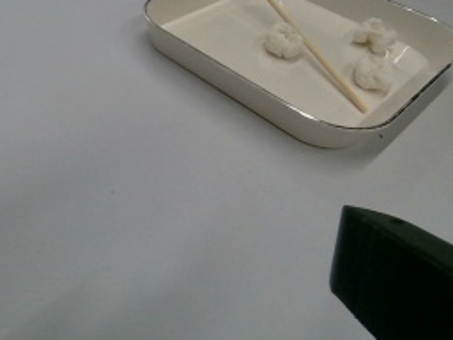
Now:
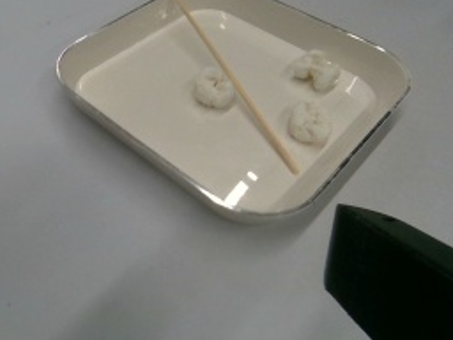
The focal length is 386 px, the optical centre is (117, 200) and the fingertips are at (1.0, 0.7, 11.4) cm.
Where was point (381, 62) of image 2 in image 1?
[434, 31]
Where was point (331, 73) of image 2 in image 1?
[390, 36]
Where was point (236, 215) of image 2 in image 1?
[313, 125]
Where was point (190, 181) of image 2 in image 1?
[275, 99]
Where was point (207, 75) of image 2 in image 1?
[279, 28]
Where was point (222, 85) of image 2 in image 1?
[293, 37]
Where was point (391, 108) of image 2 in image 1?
[448, 66]
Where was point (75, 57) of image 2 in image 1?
[160, 4]
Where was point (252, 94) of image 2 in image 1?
[318, 48]
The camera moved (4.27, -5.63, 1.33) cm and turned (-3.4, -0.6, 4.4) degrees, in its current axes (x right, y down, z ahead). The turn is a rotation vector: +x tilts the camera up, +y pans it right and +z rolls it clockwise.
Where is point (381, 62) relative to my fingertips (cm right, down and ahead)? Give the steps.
Same point in image 1: (434, 31)
Lens distortion: small
With the camera's turn undone = (434, 31) rotated by (3.4, 0.6, -4.4) degrees = (435, -24)
Parallax in y = -24 - 62 = -86 px
Pixels from centre = -24 - 200 = -224 px
Depth = (focal length · move down - pixels from centre · move ahead) / parallax = (386 · (-5.63) - (-224) · 1.33) / (-86) = (-2173.18 - (-297.92)) / (-86) = -1875.26 / (-86) = 21.8 cm
Right of the camera ≈ 15.1 cm
Down from the camera ≈ -7.8 cm
From the fingertips = (right, down, depth) - fingertips = (15.1, -7.8, 21.8) - (1.0, 0.7, 11.4) = (14.1, -8.5, 10.4) cm
Between the fingers? no
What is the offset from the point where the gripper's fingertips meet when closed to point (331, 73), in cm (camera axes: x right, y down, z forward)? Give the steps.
Same point in image 1: (390, 36)
Lens distortion: small
With the camera's turn undone = (390, 36) rotated by (3.4, 0.6, -4.4) degrees = (389, -15)
Parallax in y = -15 - 73 = -88 px
Pixels from centre = -15 - 200 = -215 px
Depth = (focal length · move down - pixels from centre · move ahead) / parallax = (386 · (-5.63) - (-215) · 1.33) / (-88) = (-2173.18 - (-285.95)) / (-88) = -1887.23 / (-88) = 21.4 cm
Right of the camera = (x - centre x) · depth / focal length = (331 - 117) · 21.4 / 386 = 11.9 cm
Down from the camera = (y - centre y) · depth / focal length = (73 - 200) · 21.4 / 386 = -7.0 cm
From the fingertips = (right, down, depth) - fingertips = (11.9, -7.0, 21.4) - (1.0, 0.7, 11.4) = (10.9, -7.7, 10.0) cm
Between the fingers? no
